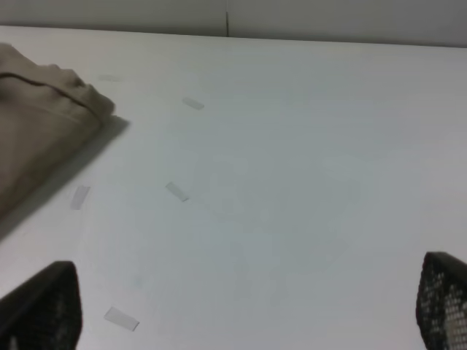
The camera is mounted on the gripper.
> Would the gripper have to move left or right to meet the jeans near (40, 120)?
left
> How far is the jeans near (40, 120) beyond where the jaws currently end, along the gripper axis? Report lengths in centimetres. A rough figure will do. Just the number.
34
